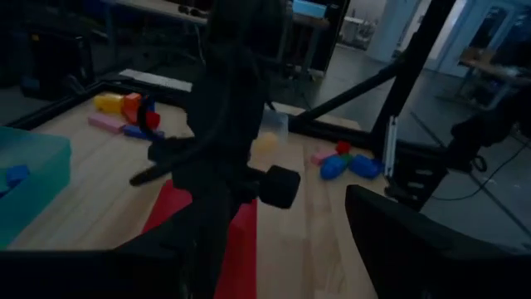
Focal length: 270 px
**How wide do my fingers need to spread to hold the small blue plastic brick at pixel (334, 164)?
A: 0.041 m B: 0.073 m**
A

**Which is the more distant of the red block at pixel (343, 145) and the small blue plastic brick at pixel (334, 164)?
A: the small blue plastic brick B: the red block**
B

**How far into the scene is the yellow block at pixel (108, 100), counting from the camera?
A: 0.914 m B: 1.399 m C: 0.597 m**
C

